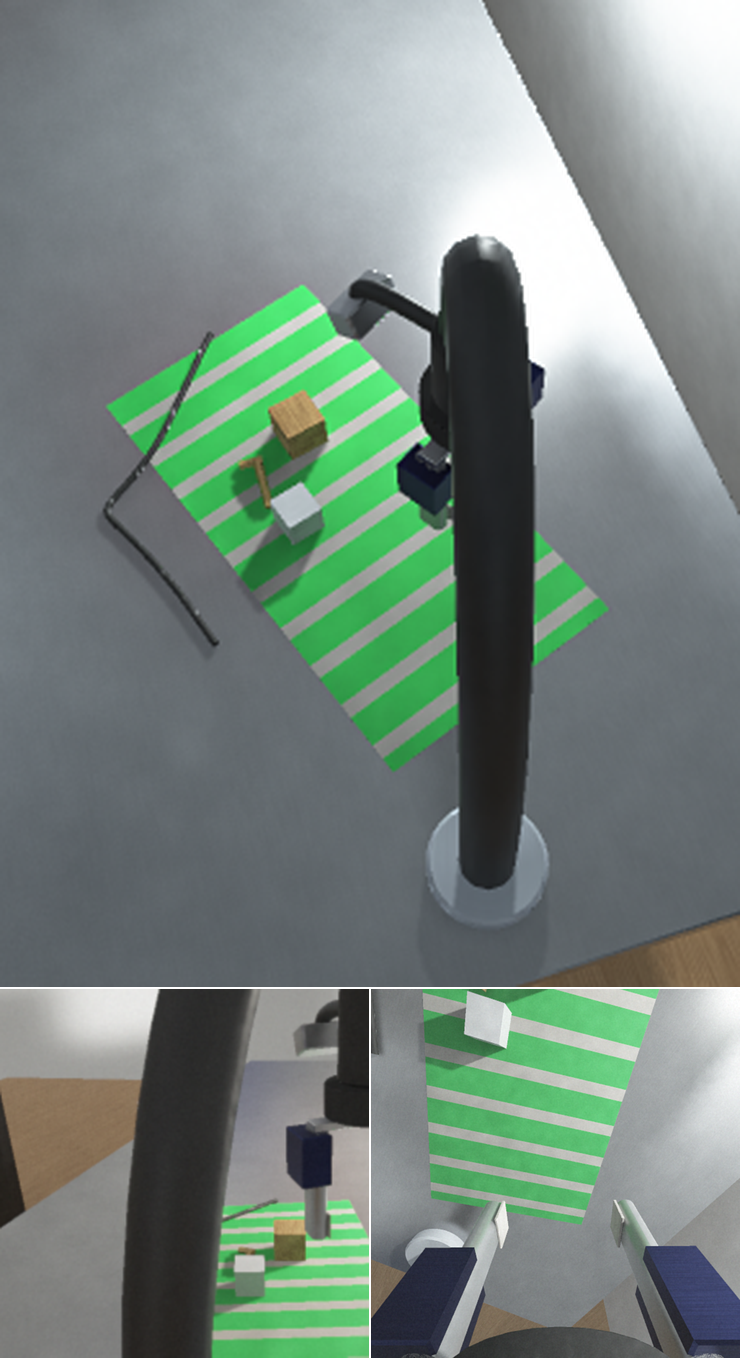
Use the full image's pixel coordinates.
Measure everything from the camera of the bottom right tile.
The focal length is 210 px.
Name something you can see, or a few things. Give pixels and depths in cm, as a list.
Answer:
- block (487, 1020): 18.8 cm

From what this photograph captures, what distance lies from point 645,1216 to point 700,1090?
0.180 m

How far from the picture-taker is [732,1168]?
28.4 cm

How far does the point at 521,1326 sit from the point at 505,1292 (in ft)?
6.195

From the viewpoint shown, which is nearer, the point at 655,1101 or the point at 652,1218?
the point at 655,1101

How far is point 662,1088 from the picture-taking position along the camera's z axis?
0.242m

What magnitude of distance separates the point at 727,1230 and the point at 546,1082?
0.443m

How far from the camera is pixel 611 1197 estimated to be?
304 millimetres

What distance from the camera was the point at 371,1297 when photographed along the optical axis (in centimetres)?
171.5

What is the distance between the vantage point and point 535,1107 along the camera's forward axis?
25.1 centimetres

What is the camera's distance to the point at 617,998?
0.207 meters

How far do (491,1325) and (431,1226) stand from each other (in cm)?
203.4

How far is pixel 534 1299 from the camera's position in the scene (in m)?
0.400

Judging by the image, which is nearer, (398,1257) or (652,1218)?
(652,1218)

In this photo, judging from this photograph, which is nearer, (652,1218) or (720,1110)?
(720,1110)

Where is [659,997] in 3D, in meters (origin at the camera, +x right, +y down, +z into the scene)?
(0.102, -0.173, 0.207)

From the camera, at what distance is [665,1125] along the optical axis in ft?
0.853

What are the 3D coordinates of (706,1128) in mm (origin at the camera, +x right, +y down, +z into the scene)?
(186, -56, 261)
